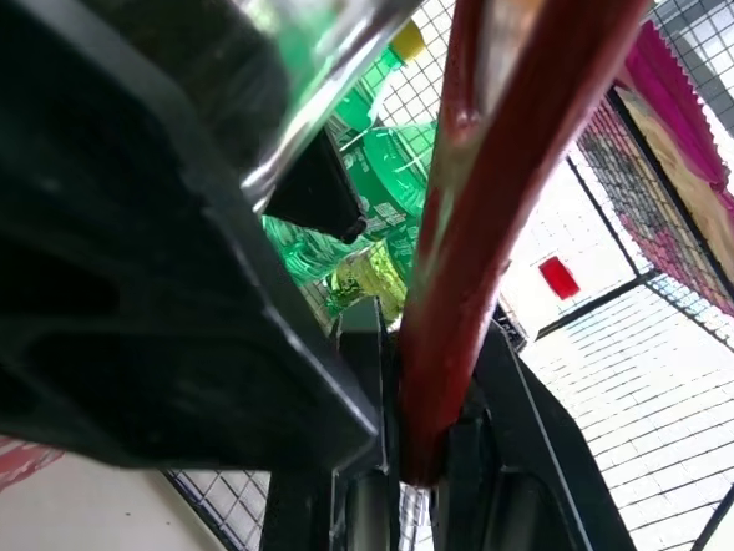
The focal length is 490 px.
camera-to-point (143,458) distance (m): 0.051
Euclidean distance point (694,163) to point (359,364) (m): 0.218
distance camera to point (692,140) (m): 0.206
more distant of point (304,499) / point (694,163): point (694,163)
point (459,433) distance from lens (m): 0.063
